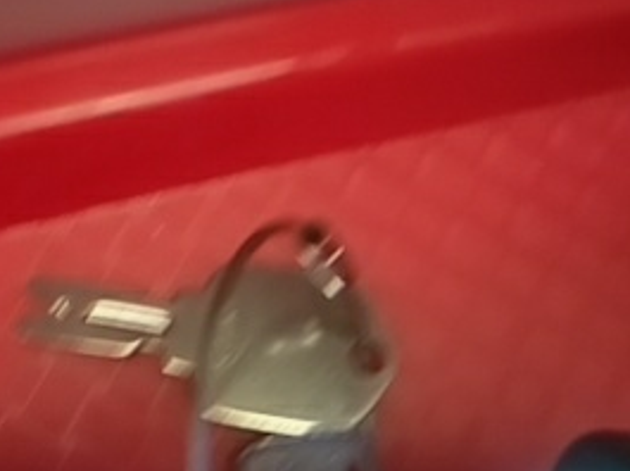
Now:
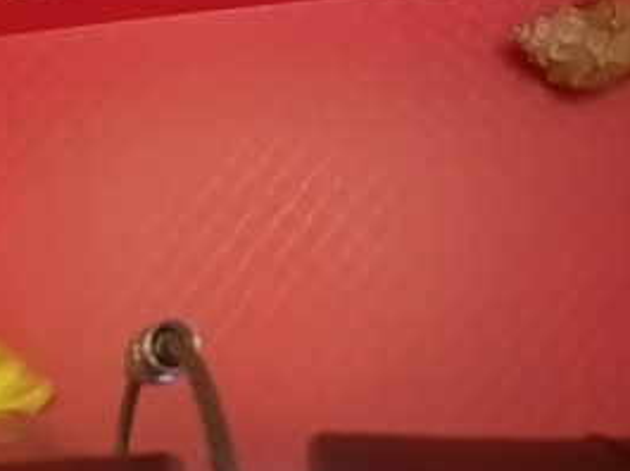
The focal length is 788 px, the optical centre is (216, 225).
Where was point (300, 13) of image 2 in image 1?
[254, 210]
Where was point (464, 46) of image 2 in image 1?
[608, 235]
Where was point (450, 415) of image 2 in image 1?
out of view
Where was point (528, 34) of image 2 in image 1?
out of view
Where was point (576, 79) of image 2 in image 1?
out of view
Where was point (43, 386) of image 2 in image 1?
out of view
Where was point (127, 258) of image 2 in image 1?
out of view
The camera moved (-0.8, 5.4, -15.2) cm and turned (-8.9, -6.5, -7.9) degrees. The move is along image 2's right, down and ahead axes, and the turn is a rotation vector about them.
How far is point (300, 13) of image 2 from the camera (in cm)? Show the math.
In image 1: (254, 210)
Lens distortion: small
Corrected for the turn = (254, 210) rotated by (8.9, 6.5, 7.9) degrees = (356, 97)
Parallax in y = 97 − 13 = 84 px
Pixels from centre = 97 − 225 = -128 px
Depth = (focal length × move down − pixels from centre × move ahead) / parallax = (788 × 5.4 − (-128) × (-15.2)) / 84 = (4255.2 − 1945.6) / 84 = 2309.6 / 84 = 27.5 cm
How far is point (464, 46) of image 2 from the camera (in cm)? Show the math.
In image 1: (608, 235)
Lens distortion: too large to triangulate
Depth ≈ 26.8 cm
